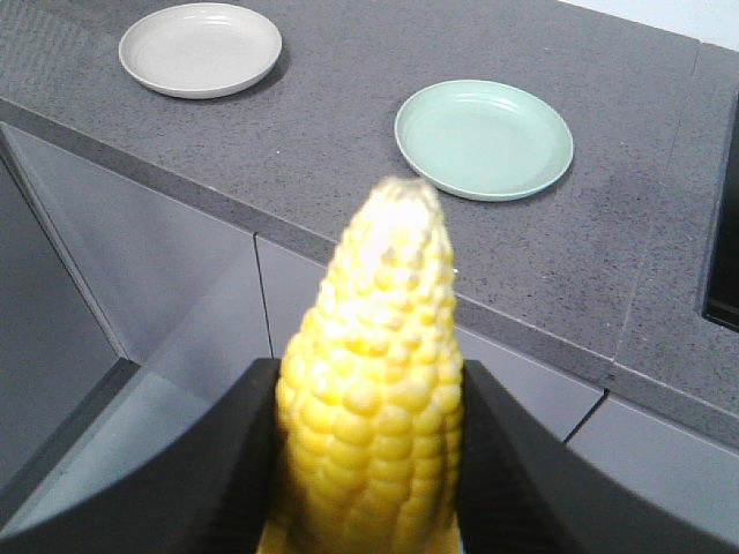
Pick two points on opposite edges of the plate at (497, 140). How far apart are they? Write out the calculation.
Real span ≈ 19.9 cm
Endpoints: (396, 140), (572, 140)
Span in the image = 572 − 396 = 176 px
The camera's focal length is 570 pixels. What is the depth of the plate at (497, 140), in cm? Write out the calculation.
Distance = focal length × real span ÷ span in the image = 570 × 19.9 ÷ 176 = 64.4 cm
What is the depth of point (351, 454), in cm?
9.7
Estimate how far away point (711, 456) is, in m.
0.533
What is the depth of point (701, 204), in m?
0.631
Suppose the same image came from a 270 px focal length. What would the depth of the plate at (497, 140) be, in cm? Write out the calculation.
Distance = focal length × real span ÷ span in the image = 270 × 19.9 ÷ 176 = 30.5 cm
